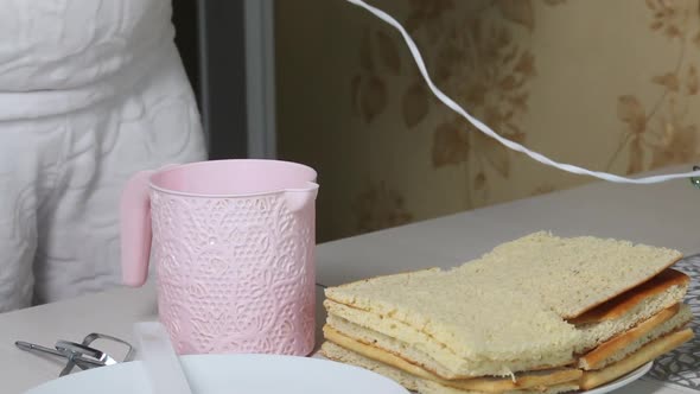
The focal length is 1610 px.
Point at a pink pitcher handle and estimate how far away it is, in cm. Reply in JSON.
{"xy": [135, 229], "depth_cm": 118.4}
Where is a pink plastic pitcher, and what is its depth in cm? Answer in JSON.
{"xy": [226, 254], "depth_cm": 110.7}
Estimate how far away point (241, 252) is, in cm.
110.7
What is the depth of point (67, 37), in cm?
149.2
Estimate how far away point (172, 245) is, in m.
1.122
